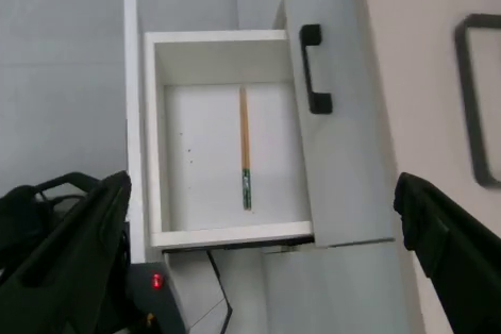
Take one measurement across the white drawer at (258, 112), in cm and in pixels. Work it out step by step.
Real size ~ 32.7 cm
Opposite edges: (257, 30), (261, 240)
Size in the image = sqrt((261 - 257)**2 + (240 - 30)**2) = 210 px
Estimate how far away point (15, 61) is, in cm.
104.4
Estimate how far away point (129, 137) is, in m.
0.458
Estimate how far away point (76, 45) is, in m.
1.051
